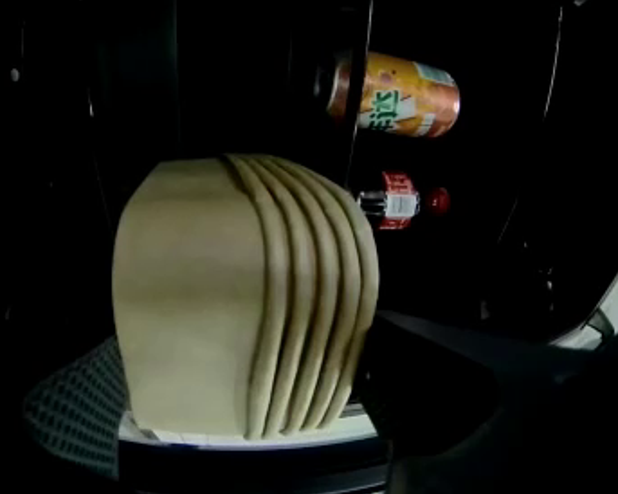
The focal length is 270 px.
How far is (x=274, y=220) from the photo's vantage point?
69 mm

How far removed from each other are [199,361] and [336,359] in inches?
1.47

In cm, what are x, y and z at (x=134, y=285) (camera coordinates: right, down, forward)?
(-4.2, 1.1, 5.8)

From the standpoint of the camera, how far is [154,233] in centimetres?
6.1

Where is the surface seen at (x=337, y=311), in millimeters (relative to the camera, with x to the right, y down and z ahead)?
(8, 17, 74)

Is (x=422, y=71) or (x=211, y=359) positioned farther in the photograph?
(x=422, y=71)

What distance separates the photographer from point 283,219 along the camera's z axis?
0.235ft

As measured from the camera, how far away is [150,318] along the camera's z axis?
6.1 cm

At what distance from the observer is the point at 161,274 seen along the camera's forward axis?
0.060m

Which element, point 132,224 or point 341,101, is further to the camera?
point 341,101

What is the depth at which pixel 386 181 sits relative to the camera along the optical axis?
0.262 m

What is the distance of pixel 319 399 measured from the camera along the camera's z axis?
0.276ft

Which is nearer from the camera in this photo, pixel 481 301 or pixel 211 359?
pixel 211 359

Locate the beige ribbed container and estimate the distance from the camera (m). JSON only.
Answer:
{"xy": [244, 292], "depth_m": 0.065}

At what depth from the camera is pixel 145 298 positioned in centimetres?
5.9

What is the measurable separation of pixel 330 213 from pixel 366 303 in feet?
0.087

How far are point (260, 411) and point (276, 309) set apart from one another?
0.037 m
